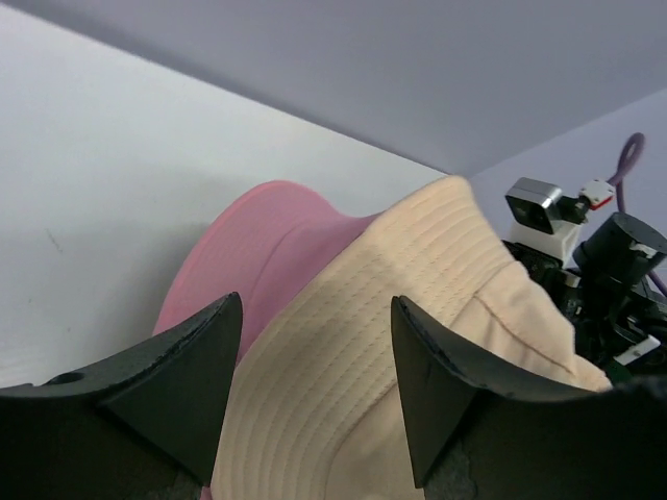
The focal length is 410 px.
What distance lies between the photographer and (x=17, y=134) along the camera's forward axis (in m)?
0.284

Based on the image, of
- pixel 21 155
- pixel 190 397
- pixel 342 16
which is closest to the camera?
pixel 190 397

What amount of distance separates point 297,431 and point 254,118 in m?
0.402

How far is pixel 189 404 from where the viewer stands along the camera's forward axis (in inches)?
3.71

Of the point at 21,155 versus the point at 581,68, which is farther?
the point at 581,68

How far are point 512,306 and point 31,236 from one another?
0.297 meters

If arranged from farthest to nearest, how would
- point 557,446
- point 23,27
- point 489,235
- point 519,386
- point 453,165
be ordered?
1. point 453,165
2. point 23,27
3. point 489,235
4. point 519,386
5. point 557,446

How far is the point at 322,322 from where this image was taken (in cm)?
17.5

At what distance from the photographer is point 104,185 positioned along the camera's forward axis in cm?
32.1

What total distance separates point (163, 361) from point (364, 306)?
0.334 ft

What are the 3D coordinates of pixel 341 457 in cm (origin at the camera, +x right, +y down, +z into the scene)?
(0.4, 8.6, 17.3)

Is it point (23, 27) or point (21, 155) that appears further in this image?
point (23, 27)

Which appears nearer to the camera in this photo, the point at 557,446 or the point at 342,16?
the point at 557,446

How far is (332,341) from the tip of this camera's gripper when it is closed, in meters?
0.032

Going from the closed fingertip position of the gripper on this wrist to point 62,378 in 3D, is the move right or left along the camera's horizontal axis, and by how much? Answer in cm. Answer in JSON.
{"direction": "left", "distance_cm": 4.5}

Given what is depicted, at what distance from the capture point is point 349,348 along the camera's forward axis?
0.569ft

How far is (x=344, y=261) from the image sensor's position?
17.4cm

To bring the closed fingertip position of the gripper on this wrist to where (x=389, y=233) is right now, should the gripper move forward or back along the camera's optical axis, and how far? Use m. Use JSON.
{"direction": "forward", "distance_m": 0.028}

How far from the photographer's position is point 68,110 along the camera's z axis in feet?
1.043

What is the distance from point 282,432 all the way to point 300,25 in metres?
0.391

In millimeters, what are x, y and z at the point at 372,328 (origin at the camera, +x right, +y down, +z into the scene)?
(17, 31, 173)

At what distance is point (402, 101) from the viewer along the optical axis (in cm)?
61.6

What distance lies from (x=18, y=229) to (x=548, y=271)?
0.393 metres

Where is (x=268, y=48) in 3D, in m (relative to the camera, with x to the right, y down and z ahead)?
(-0.067, -0.220, 0.435)

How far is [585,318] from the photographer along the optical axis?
15.31 inches

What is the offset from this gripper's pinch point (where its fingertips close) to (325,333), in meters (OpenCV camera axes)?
(0.003, 0.017, 0.026)

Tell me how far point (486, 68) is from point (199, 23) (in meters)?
0.403
